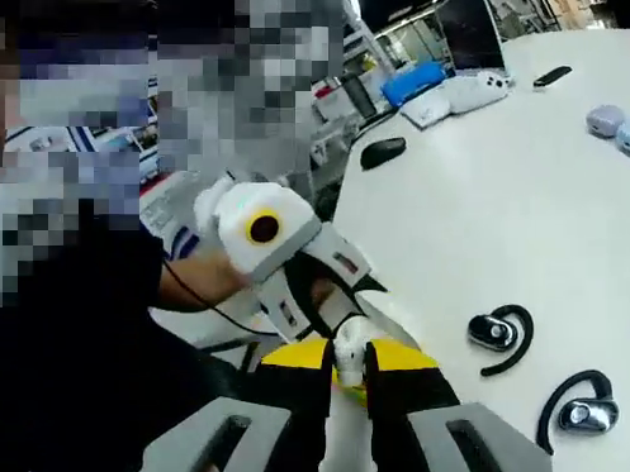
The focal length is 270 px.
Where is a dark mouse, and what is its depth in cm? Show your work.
Position in the image: (380, 152)
Endpoints: (361, 161), (405, 139)
Span in pixels = sqrt((405 - 361)^2 + (161 - 139)^2) = 49 px
True span ≈ 9.4 cm
Distance = focal length * true span / span in pixels = 270 * 9.4 / 49 = 51.8 cm
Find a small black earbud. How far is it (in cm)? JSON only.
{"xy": [491, 330], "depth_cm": 12.8}
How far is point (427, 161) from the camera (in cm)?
39.4
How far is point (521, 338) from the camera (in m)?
0.121
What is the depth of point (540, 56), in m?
0.548
